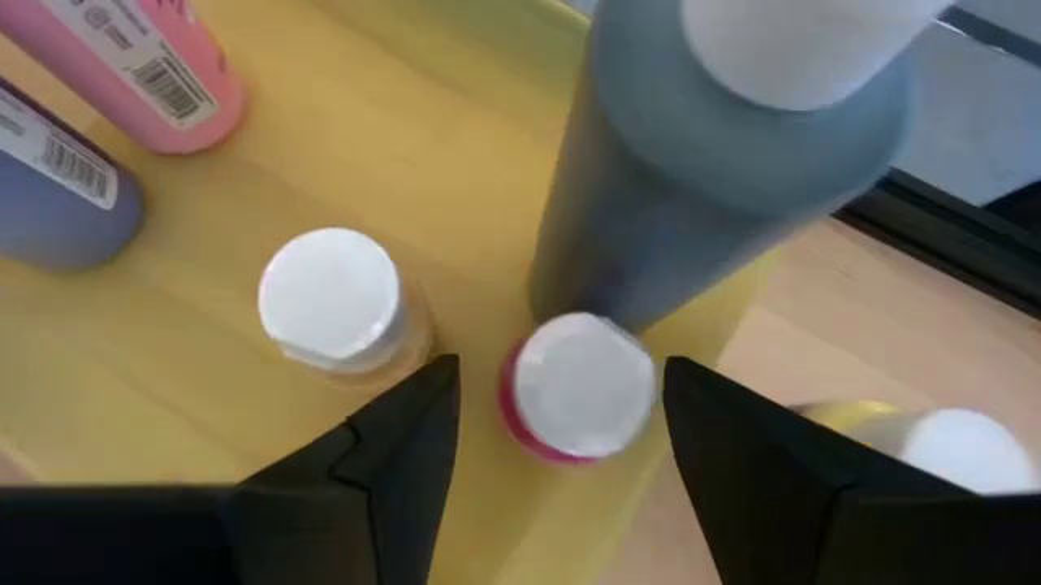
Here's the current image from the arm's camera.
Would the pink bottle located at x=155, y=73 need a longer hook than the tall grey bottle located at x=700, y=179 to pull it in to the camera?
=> yes
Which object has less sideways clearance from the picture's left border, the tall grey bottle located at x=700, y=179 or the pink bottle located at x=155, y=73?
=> the pink bottle
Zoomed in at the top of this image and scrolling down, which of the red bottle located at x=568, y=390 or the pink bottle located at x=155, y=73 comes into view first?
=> the pink bottle
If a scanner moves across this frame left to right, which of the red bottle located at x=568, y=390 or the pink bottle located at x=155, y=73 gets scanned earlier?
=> the pink bottle
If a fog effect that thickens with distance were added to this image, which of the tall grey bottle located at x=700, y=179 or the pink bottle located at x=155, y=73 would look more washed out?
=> the pink bottle
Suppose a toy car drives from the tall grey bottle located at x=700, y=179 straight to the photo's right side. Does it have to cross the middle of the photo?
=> no
